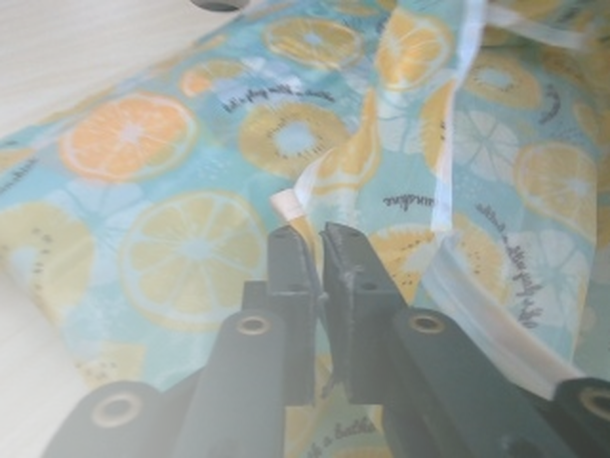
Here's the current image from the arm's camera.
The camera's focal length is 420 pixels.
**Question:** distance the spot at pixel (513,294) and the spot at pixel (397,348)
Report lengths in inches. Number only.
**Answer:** 4

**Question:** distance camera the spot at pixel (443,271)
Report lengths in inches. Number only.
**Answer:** 5

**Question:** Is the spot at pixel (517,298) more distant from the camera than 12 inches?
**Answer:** no

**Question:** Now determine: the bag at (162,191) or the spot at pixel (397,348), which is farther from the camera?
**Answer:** bag at (162,191)

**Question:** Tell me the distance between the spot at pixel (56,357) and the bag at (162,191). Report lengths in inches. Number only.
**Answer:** 3

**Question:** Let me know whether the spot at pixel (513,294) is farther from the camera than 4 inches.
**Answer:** yes

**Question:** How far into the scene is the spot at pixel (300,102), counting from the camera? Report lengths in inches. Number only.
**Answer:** 7

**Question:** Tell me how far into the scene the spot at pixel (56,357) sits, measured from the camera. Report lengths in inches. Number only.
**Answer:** 6

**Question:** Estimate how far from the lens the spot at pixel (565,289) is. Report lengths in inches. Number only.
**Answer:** 6

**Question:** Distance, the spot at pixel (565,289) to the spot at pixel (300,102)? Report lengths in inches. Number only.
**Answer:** 5

